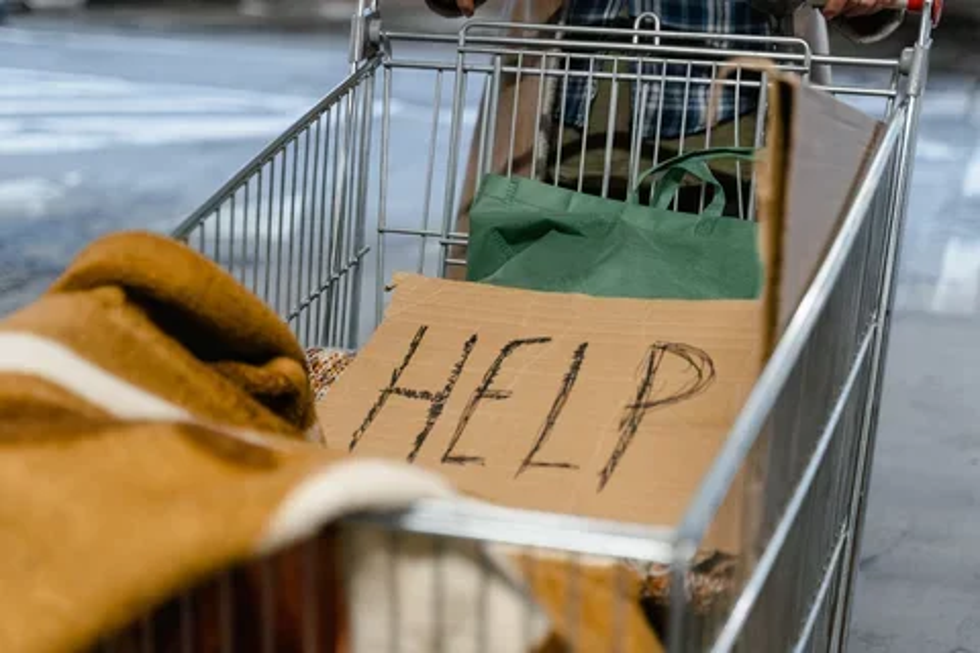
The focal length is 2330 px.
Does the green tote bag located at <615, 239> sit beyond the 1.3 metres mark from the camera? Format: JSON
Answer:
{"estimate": true}
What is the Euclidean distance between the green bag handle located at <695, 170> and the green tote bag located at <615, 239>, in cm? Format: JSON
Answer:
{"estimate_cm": 13.8}
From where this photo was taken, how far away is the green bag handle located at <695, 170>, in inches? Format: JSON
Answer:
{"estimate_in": 113.7}
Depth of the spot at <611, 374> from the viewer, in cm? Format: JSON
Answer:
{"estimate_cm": 259.2}
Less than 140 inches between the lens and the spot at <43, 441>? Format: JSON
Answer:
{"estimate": true}
